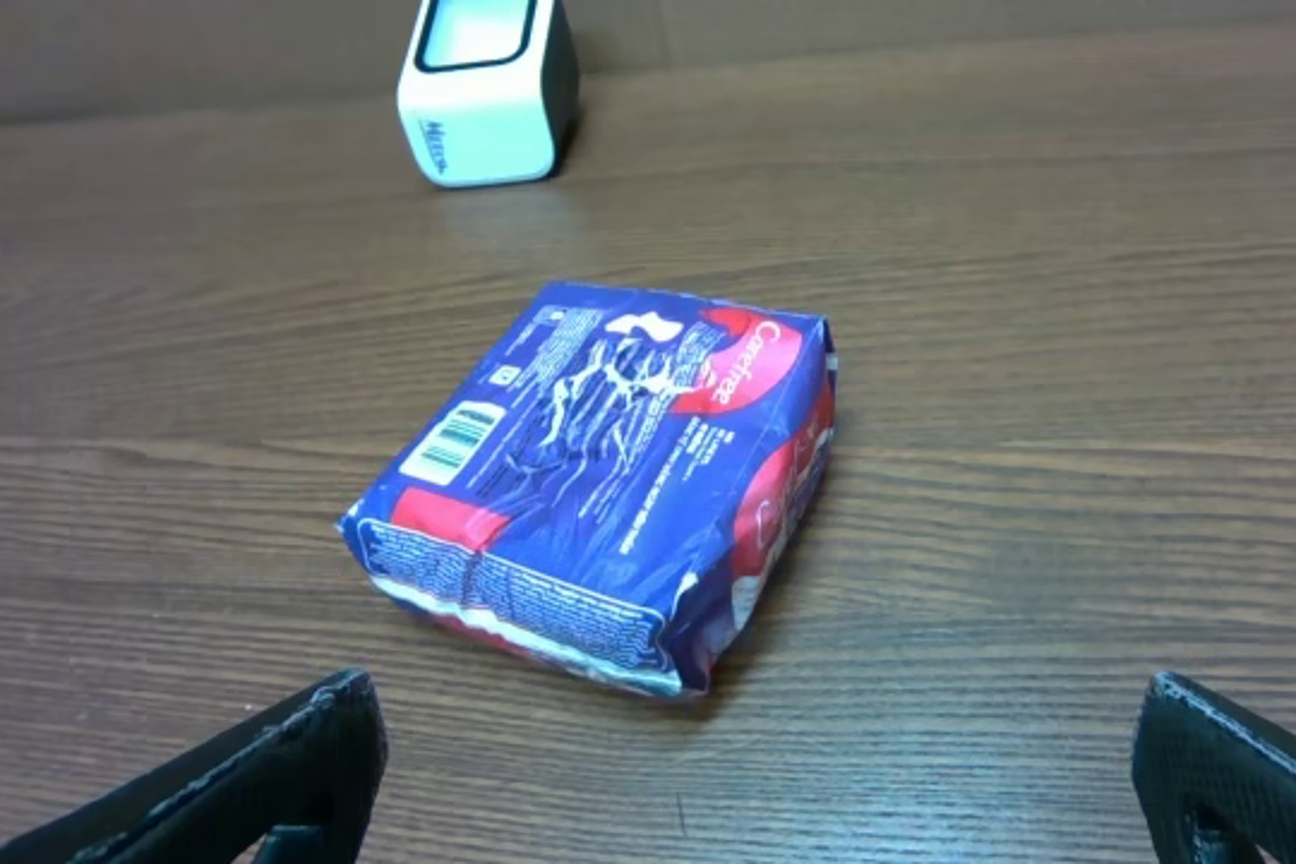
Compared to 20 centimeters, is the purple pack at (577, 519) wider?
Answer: no
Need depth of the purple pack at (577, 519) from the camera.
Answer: About 0.216 meters.
